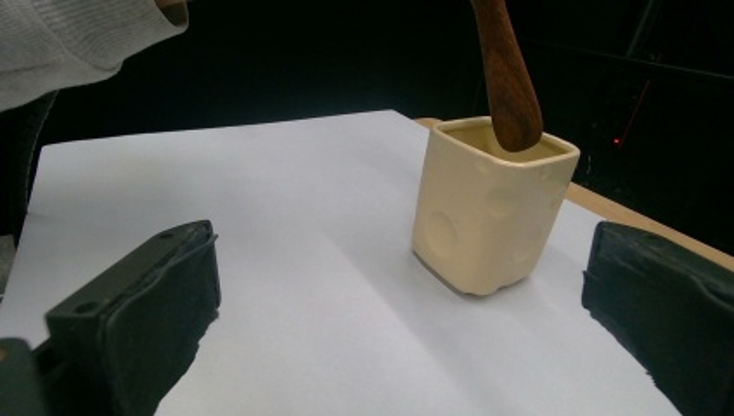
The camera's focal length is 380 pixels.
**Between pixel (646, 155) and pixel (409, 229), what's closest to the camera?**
pixel (409, 229)

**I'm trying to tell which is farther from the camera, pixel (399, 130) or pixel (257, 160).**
pixel (399, 130)

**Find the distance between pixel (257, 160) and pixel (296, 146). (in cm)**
6.6 centimetres

